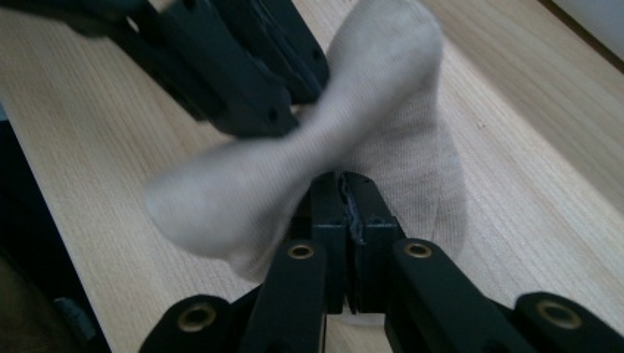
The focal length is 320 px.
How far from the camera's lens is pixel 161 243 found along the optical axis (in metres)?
0.119

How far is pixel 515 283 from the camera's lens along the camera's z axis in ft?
0.361

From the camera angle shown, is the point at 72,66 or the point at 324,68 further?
the point at 72,66

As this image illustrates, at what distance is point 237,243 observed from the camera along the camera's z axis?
0.241 ft

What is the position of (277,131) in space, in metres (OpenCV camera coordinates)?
(-0.008, -0.010, 0.071)

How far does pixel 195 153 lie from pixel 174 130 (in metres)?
0.014

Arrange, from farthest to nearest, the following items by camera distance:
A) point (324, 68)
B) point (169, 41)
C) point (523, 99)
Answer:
point (523, 99) > point (324, 68) > point (169, 41)

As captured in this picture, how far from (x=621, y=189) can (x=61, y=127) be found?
0.728ft

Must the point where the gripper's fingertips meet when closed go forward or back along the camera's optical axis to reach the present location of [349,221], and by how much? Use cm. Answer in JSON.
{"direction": "back", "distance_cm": 4.1}

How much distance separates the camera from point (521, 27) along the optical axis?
0.452ft

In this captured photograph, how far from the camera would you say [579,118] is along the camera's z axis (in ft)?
0.412

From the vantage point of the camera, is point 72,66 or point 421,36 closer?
point 421,36

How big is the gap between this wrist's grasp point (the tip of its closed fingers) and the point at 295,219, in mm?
38

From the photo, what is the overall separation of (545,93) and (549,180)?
3.7cm

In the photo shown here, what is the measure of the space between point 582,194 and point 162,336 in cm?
14.2

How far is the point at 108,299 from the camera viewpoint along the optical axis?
114mm

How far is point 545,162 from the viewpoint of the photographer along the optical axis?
121 mm

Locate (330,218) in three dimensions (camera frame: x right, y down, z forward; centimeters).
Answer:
(0.4, 0.9, 6.6)

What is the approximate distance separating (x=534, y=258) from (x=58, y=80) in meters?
0.205

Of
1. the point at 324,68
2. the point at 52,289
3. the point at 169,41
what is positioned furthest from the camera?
the point at 52,289

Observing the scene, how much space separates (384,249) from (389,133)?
38mm

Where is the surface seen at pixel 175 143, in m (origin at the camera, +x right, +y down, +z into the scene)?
(-0.055, -0.013, 0.129)

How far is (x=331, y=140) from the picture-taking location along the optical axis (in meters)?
0.074

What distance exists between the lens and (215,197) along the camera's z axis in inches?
2.74

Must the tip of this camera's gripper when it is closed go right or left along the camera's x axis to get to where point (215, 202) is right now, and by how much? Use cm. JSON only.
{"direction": "left", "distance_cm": 3.0}

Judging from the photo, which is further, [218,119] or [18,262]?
[18,262]

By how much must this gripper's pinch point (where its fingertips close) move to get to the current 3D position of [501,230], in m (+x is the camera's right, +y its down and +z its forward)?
(0.060, 0.013, 0.003)
